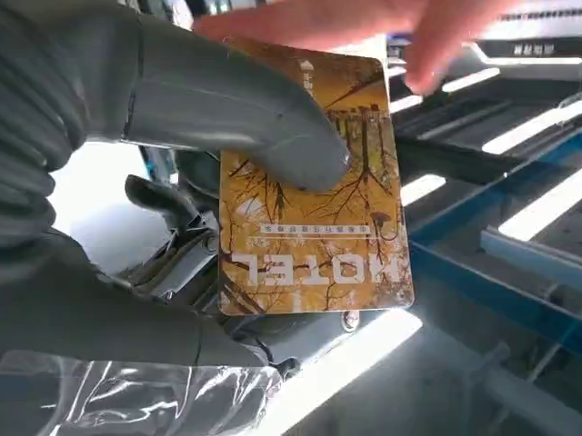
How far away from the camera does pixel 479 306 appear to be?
7.098 ft

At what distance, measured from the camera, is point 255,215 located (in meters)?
0.107

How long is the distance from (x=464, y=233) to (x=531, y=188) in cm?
74.9

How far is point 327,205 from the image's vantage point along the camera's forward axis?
0.112 metres

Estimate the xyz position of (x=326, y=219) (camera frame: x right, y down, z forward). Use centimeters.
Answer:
(1.0, 0.0, 11.1)

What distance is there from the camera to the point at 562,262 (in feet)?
6.762

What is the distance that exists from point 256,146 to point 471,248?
2.738 m

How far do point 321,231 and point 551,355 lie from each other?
2.313 meters

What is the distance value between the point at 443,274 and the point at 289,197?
2384 mm

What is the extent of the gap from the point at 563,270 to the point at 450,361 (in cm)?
84.4

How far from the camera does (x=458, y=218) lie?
262.7 cm

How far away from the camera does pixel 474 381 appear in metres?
1.834

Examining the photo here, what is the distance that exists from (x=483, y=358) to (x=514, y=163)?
167.4cm

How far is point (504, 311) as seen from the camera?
2043mm

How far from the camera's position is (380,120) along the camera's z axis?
12.3 centimetres

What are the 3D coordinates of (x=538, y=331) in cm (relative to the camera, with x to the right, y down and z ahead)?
(128.9, 59.0, 192.4)

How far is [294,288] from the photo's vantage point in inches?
4.15

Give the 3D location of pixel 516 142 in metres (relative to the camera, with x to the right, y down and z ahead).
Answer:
(1.990, -0.673, 3.307)
